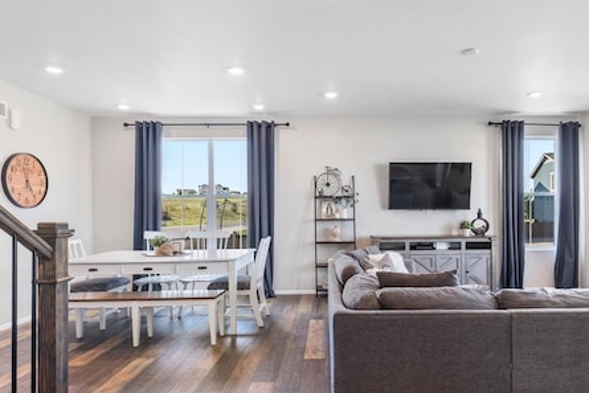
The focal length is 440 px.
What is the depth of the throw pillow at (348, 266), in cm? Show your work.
Edge pixels: (335, 253), (352, 277)
True span ≈ 21.0 cm
Span in the image = √((352 − 335)² + (277 − 253)²) = 29 px
Depth = focal length × true span ÷ span in the image = 440 × 21.0 ÷ 29 = 318.6 cm
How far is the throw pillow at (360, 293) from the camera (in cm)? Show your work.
Edge pixels: (342, 290), (378, 290)
True span ≈ 20.3 cm
Span in the image = 378 − 342 = 36 px
Depth = focal length × true span ÷ span in the image = 440 × 20.3 ÷ 36 = 248.1 cm
